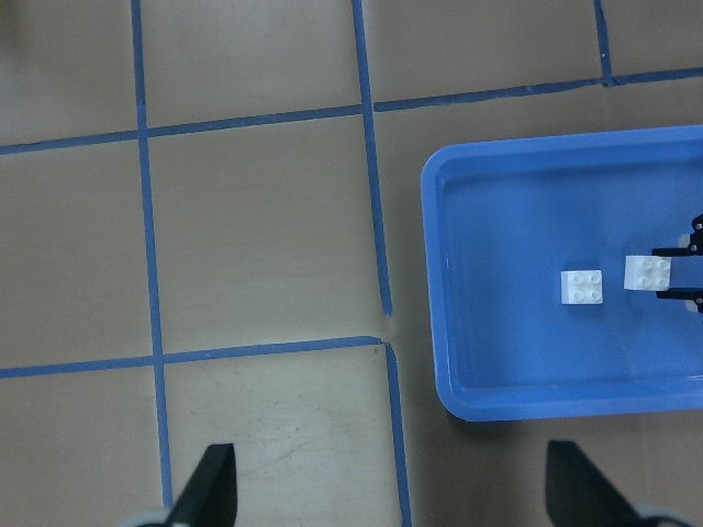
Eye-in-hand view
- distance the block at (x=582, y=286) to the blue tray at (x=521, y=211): 9 cm
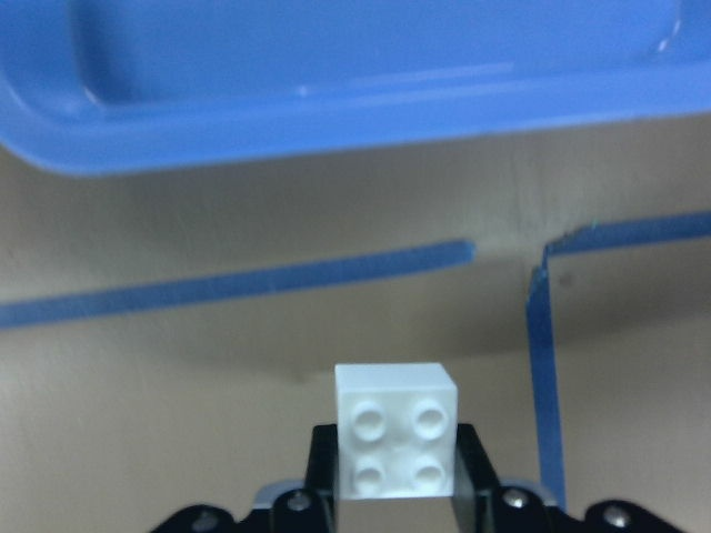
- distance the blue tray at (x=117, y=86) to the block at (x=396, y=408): 16 cm
